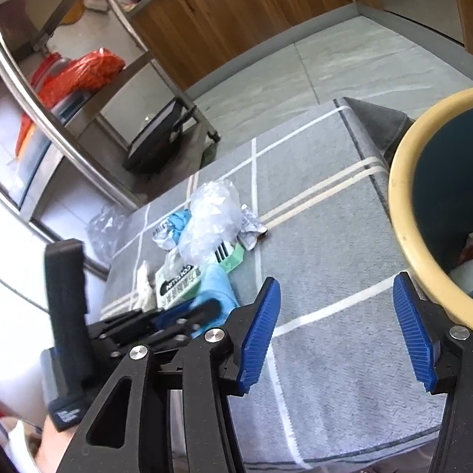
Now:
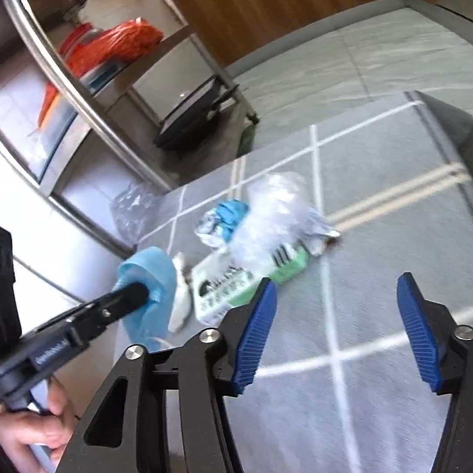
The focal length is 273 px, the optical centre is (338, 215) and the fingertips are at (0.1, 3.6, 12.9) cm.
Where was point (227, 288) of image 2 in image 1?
[181, 285]
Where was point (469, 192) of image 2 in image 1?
[379, 182]
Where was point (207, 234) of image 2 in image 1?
[162, 239]
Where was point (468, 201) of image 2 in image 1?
[377, 190]
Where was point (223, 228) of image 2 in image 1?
[173, 233]
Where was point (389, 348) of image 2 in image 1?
[308, 324]
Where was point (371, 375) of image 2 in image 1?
[295, 349]
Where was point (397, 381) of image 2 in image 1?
[316, 353]
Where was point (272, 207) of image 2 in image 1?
[207, 210]
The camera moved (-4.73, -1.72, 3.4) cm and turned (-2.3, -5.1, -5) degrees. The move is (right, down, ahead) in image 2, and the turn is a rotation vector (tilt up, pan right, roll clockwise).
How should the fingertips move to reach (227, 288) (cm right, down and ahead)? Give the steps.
In image 1: (181, 285)
Lens distortion: too large to triangulate
Depth ≈ 23.6 cm
Right of the camera ≈ -10.4 cm
Down from the camera ≈ 6.9 cm
From the fingertips = (right, down, depth) - fingertips = (-10.4, 6.9, 23.6) - (0.1, 3.6, 12.9) = (-10.5, 3.3, 10.7) cm
Would closing now pinch that exact spot? no
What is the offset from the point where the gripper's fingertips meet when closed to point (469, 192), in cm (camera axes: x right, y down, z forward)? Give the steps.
In image 1: (379, 182)
Lens distortion: too large to triangulate
Depth ≈ 21.2 cm
Right of the camera ≈ 11.2 cm
Down from the camera ≈ -1.9 cm
From the fingertips = (right, down, depth) - fingertips = (11.2, -1.9, 21.2) - (0.1, 3.6, 12.9) = (11.1, -5.5, 8.3) cm
Would closing now pinch that exact spot? no
